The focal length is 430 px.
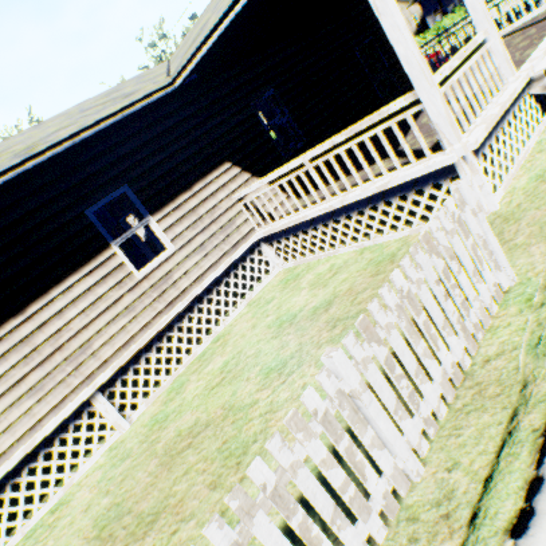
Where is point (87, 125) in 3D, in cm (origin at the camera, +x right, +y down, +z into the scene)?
(-296, -233, 670)

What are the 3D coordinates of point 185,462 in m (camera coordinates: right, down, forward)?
(-1.17, 2.50, 5.52)

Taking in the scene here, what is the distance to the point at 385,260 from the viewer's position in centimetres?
726

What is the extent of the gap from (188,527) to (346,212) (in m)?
5.80

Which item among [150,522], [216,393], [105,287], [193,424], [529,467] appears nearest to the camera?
[529,467]

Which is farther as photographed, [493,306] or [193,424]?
[193,424]

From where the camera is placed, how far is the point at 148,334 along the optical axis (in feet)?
26.1

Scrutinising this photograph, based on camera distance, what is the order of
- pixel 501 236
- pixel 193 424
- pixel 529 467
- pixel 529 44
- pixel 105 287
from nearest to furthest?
pixel 529 467
pixel 501 236
pixel 193 424
pixel 105 287
pixel 529 44

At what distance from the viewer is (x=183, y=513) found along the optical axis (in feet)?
15.3

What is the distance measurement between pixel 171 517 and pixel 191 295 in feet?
15.1

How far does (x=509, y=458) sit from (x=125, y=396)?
26.4ft

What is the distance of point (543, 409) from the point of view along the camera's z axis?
318 cm

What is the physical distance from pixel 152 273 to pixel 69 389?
260cm

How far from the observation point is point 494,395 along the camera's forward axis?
368 centimetres

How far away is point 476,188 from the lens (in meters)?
6.41

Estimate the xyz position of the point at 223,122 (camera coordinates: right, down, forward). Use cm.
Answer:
(-119, -346, 999)

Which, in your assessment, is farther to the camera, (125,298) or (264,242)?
(264,242)

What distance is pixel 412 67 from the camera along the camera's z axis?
5864 millimetres

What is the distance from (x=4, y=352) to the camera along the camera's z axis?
660cm

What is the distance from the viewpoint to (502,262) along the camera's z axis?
470 centimetres

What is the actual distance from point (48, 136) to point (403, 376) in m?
7.47

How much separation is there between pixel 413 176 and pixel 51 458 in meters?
8.86

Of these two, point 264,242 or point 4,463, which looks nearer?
point 4,463
